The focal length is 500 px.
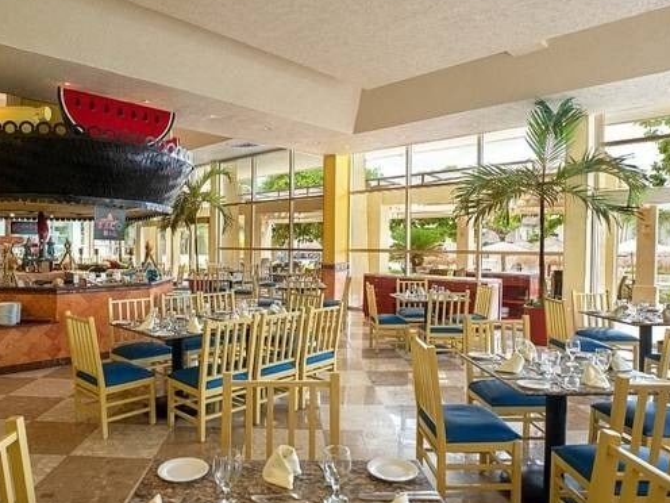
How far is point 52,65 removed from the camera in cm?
494

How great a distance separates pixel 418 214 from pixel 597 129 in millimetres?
3479

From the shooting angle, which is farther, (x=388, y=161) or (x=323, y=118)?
(x=388, y=161)

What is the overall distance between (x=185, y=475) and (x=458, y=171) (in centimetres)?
888

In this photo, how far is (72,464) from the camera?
10.7 feet

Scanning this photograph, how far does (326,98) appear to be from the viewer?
7.87m

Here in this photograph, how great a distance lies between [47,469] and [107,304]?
3474 mm

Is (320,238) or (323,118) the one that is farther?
(320,238)

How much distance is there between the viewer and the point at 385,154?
35.6ft

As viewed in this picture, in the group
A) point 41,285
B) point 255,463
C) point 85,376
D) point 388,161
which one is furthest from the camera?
point 388,161

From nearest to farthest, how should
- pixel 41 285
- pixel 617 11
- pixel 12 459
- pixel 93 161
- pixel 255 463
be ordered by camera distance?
pixel 12 459 → pixel 255 463 → pixel 93 161 → pixel 617 11 → pixel 41 285

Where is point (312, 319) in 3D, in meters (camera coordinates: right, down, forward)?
(-0.22, 0.61, 4.58)

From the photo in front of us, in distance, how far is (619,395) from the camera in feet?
7.96

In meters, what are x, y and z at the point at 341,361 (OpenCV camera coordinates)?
(0.05, 1.38, 6.46)

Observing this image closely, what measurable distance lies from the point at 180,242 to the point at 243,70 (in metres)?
10.7

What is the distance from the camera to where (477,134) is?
9.12 meters

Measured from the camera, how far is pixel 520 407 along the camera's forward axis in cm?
352

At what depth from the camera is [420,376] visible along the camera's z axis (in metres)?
3.11

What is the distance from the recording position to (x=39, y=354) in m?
5.63

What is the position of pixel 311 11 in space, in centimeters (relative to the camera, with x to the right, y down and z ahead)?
(-24, -237, 487)

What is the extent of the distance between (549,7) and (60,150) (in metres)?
4.55

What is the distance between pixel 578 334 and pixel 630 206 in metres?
1.68

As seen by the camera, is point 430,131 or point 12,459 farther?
point 430,131
